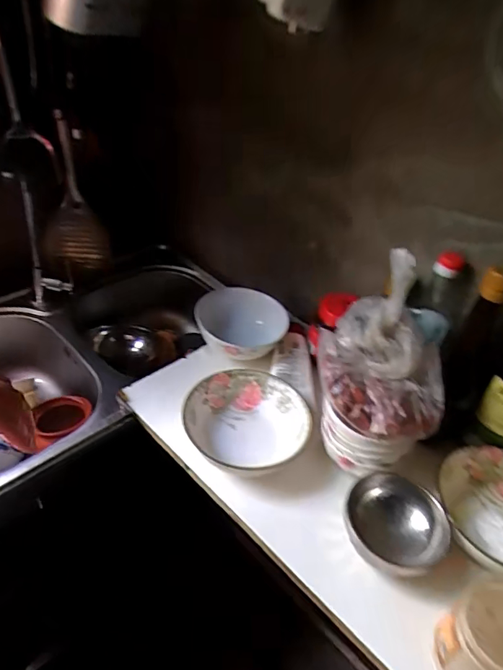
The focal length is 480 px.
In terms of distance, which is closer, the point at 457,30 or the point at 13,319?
the point at 457,30

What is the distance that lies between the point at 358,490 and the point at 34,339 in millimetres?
638

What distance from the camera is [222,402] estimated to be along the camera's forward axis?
685 millimetres

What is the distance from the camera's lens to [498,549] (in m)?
0.550

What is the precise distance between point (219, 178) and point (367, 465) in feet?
1.975

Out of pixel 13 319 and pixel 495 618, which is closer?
pixel 495 618

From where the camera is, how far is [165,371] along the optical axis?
2.393 feet

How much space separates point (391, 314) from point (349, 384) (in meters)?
0.095

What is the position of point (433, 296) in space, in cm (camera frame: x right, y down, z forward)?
(25.2, -5.3, 66.6)

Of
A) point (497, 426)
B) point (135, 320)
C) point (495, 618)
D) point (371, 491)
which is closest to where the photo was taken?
point (495, 618)

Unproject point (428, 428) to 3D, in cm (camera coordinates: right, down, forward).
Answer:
(20.4, 10.7, 55.1)

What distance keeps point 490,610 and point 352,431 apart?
205mm

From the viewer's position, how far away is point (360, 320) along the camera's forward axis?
0.574 meters

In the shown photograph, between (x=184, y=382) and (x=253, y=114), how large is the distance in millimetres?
424

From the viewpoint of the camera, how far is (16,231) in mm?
767

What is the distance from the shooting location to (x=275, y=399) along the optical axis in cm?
68.1

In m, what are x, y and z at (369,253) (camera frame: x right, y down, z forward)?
(0.176, -0.121, 0.715)

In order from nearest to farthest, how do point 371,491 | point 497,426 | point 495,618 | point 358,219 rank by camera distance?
1. point 495,618
2. point 371,491
3. point 497,426
4. point 358,219

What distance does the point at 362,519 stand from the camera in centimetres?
55.6

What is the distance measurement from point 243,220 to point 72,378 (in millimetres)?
468

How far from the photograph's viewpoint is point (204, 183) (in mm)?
960

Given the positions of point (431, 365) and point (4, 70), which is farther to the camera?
point (4, 70)

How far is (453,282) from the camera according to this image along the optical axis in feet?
2.173
